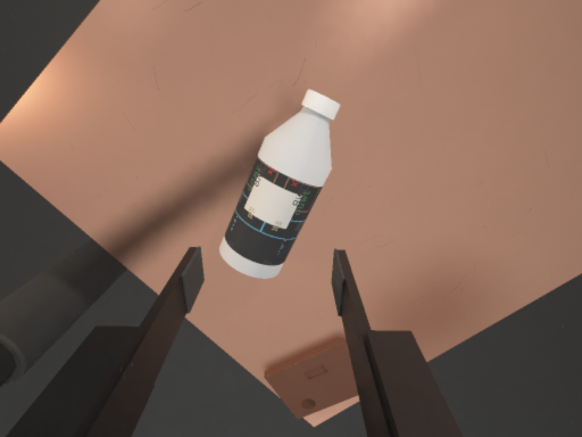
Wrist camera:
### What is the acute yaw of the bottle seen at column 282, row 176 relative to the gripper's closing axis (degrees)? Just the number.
67

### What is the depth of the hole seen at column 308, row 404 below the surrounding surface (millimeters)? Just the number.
7

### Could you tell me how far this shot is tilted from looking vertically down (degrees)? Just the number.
21

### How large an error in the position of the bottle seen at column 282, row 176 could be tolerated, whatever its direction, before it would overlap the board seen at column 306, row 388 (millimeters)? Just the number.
138

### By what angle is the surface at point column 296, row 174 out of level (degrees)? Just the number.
5

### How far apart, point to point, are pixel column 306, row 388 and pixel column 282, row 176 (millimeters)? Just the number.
298

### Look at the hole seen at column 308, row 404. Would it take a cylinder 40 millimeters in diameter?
no

